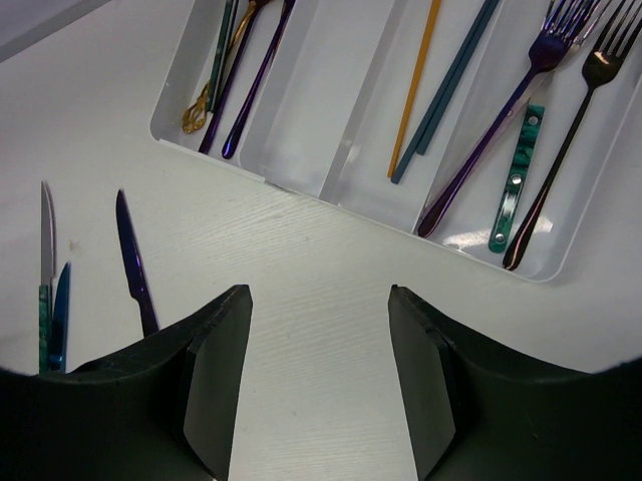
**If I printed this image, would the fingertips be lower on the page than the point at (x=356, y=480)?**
No.

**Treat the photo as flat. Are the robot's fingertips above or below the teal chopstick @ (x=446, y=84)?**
Below.

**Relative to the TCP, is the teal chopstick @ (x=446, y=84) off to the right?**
Yes.

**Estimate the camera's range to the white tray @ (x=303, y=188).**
35.8 cm.

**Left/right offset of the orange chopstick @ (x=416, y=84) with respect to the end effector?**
8.1 cm right.

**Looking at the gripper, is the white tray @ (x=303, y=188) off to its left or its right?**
Left.

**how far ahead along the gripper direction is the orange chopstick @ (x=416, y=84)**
23.2 cm.

